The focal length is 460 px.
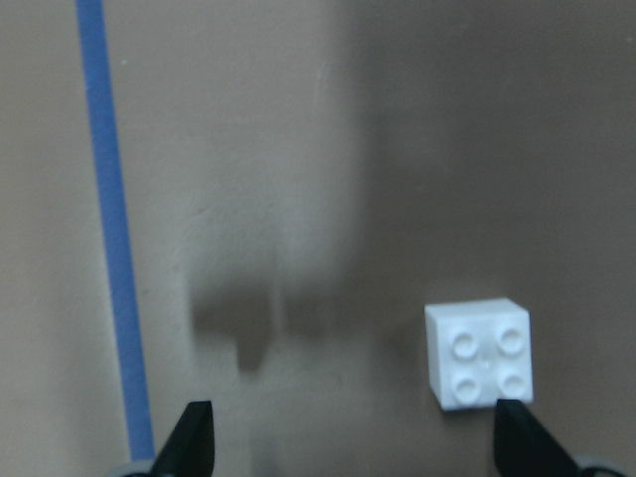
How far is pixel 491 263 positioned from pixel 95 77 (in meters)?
0.168

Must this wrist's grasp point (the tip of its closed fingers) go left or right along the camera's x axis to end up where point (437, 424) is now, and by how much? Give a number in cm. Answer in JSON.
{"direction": "right", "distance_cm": 3.5}

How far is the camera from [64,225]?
18.0 centimetres

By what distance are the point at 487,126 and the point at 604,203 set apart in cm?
5.5

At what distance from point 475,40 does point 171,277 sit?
0.484ft

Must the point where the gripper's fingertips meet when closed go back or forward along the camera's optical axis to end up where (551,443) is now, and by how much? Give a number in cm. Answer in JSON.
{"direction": "back", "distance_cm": 4.4}

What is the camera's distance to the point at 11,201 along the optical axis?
0.588 feet

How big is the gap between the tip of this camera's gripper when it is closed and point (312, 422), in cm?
3.6

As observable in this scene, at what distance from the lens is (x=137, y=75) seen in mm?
174

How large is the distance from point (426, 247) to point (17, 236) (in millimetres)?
161

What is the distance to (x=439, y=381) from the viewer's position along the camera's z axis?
0.168 m

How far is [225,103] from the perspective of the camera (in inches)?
6.87

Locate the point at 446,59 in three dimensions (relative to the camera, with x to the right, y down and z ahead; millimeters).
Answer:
(47, -67, 172)

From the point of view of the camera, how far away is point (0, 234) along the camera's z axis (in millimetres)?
181

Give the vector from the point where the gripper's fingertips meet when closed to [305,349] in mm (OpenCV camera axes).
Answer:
(-19, -14, 24)

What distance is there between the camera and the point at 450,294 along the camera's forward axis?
0.182 m

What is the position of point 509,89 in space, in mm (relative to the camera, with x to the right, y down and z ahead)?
(70, -56, 173)

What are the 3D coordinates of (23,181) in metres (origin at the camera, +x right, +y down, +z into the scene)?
(-0.116, -0.022, 0.178)

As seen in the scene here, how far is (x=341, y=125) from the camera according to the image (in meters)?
0.175

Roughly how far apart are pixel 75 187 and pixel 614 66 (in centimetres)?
21.1

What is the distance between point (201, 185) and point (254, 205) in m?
0.022

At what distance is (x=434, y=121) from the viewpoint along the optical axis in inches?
6.87
